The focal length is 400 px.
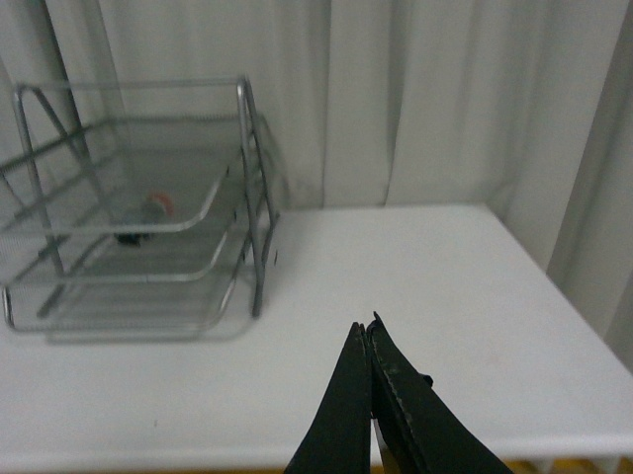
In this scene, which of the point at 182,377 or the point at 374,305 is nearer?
the point at 182,377

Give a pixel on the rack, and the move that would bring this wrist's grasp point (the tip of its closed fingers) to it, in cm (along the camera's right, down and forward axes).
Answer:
(252, 197), offset (-8.8, -7.7, 39.3)

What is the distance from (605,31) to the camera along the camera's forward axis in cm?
54.4

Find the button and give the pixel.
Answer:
(149, 211)

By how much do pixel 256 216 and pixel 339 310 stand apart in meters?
0.163

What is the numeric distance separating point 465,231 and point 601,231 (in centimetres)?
24.0

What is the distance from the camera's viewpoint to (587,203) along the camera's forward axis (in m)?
0.687

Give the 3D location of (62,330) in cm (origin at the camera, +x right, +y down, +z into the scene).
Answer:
(-31.9, 11.1, 49.0)

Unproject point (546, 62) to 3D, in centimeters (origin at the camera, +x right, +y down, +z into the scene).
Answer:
(35.0, -27.4, 59.4)

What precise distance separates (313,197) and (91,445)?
1.631ft

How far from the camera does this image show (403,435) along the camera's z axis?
6.6 cm

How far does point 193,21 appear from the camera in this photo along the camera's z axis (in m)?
0.556

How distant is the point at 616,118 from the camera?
61.5 centimetres

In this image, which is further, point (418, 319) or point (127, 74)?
point (127, 74)

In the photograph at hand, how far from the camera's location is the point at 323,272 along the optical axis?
1.882 ft

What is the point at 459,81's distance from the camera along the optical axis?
24.00 inches

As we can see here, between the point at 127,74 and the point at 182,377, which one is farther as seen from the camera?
the point at 127,74

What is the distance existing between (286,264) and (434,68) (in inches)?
14.70

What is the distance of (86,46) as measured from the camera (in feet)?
1.855
